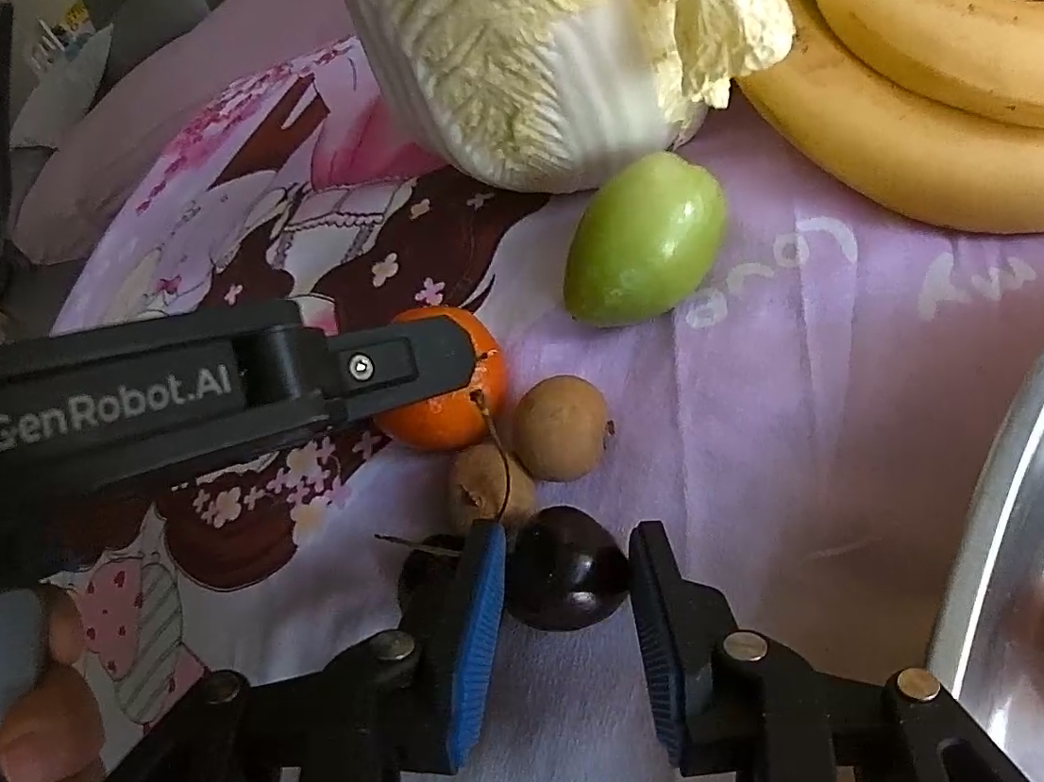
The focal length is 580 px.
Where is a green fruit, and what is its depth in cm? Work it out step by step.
Position in the image: (646, 240)
Edges: (603, 327), (686, 162)
Apparent span = √((686 - 603)² + (327 - 162)²) = 185 px
Actual span ≈ 5.0 cm
Depth = focal length · actual span / apparent span = 580 · 5.0 / 185 = 15.7 cm
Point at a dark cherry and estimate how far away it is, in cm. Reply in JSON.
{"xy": [567, 568], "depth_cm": 12.1}
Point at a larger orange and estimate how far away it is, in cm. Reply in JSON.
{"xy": [442, 424], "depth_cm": 14.8}
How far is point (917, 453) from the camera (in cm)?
11.9
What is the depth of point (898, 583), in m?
0.109
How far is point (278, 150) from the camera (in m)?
0.300
